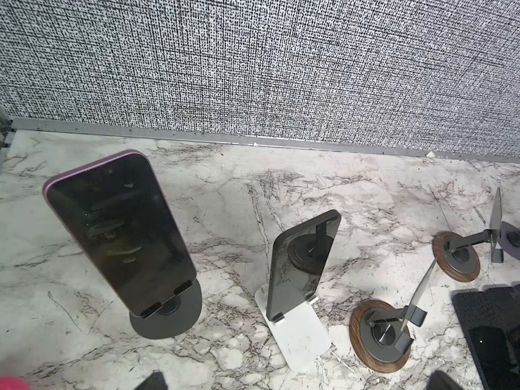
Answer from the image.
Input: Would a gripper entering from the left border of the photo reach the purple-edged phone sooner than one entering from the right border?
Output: yes
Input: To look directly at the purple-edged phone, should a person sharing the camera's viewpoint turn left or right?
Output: left
